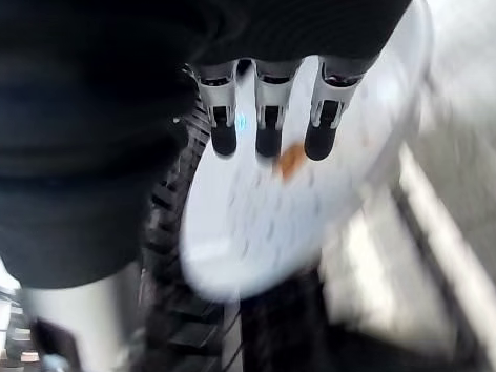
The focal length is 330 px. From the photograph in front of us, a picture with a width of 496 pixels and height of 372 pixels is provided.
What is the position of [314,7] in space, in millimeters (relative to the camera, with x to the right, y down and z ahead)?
(14, -38, 74)

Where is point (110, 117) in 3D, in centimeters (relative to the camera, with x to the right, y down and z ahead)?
(-2.7, -1.4, 6.5)

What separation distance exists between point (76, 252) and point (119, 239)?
1.1 centimetres

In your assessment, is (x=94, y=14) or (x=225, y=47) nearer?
(x=94, y=14)

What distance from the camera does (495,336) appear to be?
0.632 ft

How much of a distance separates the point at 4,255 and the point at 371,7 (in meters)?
0.112

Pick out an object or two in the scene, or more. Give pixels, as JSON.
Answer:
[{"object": "plate", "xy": [304, 192]}]

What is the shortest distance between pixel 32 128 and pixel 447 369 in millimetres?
243

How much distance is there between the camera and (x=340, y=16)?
0.256 ft

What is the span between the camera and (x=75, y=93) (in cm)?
6.0

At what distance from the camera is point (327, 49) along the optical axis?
0.090m

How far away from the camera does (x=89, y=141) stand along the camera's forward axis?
2.62 inches

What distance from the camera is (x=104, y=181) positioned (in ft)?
0.250

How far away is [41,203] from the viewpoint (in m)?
0.073

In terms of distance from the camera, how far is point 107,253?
0.313 ft

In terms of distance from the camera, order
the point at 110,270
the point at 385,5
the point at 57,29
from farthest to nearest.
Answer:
the point at 110,270, the point at 385,5, the point at 57,29

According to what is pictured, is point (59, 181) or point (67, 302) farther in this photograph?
point (67, 302)

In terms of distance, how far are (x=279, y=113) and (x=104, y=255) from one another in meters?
0.106
